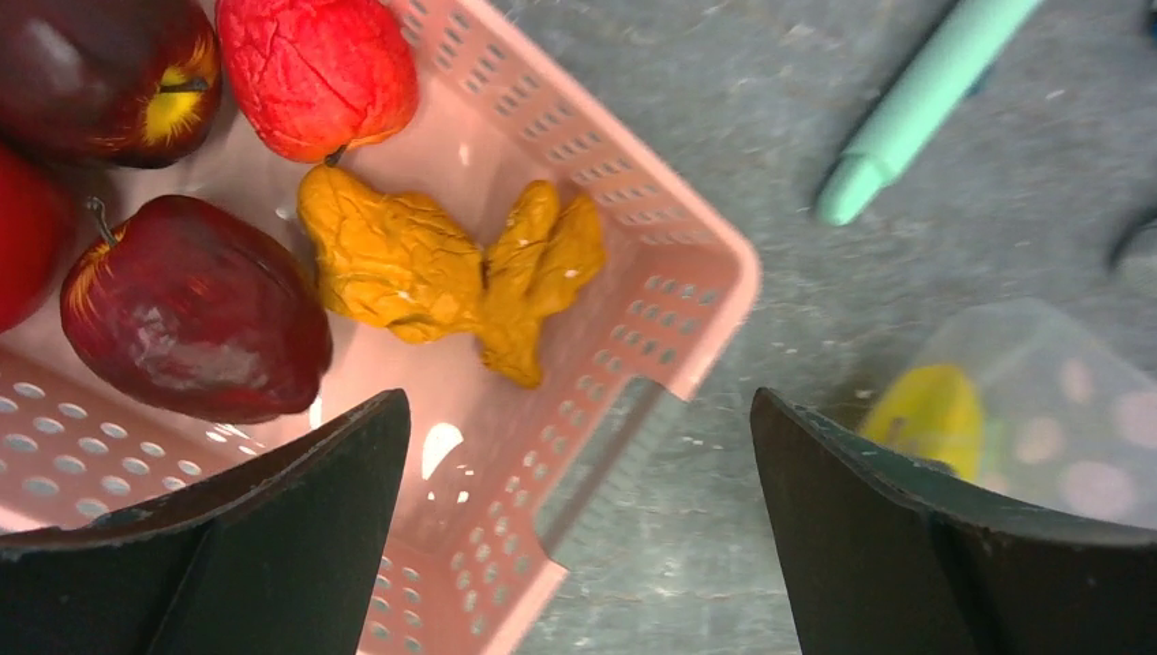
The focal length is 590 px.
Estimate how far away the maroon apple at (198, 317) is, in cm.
19.5
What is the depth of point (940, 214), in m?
0.366
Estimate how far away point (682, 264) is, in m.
0.267
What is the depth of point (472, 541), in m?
0.273
